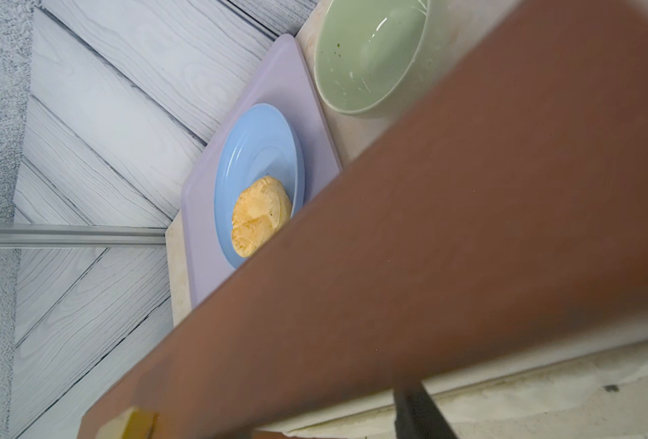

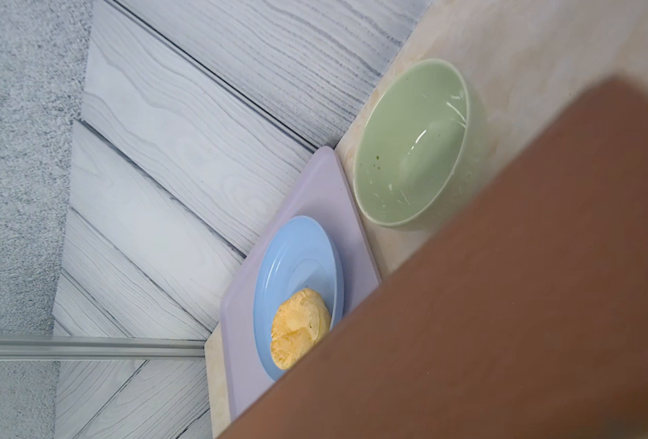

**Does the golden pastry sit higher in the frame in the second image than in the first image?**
no

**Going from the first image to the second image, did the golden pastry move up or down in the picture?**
down

